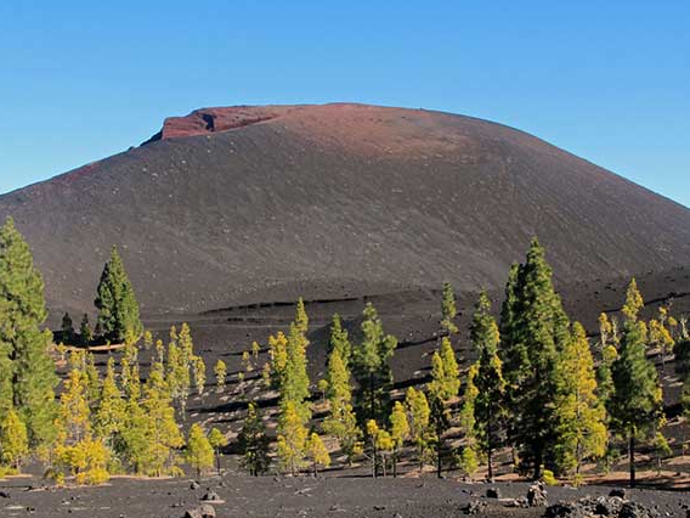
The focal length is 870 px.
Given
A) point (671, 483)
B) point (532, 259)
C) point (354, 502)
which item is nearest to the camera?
point (354, 502)

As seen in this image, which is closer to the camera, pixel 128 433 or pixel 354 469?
pixel 128 433

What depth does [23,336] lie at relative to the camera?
4550 centimetres

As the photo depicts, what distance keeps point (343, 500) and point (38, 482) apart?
51.0 feet

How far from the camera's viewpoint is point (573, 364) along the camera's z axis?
45585 millimetres

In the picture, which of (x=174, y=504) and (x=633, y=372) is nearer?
(x=174, y=504)

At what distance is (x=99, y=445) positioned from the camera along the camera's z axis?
37.8 metres

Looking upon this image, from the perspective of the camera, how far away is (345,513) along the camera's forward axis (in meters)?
26.2

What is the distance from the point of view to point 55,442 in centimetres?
5025

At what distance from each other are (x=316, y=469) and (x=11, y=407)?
32099mm

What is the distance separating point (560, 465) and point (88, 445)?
934 inches

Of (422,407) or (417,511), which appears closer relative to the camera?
(417,511)

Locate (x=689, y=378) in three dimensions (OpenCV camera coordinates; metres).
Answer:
(18.79, 6.54, 47.55)

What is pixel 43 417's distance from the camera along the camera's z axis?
45.8 m

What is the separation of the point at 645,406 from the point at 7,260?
37.4 meters

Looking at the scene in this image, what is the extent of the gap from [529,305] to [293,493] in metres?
18.8

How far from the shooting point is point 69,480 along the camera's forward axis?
3969 cm

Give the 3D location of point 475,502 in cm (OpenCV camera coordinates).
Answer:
(380, 710, 2532)

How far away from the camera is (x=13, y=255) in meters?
46.7

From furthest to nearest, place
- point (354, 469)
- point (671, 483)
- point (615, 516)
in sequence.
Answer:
1. point (354, 469)
2. point (671, 483)
3. point (615, 516)

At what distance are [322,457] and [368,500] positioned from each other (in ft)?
121

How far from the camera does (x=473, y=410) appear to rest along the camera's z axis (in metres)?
67.6

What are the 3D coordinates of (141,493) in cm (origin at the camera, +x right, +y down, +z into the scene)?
(-748, 860, 3189)
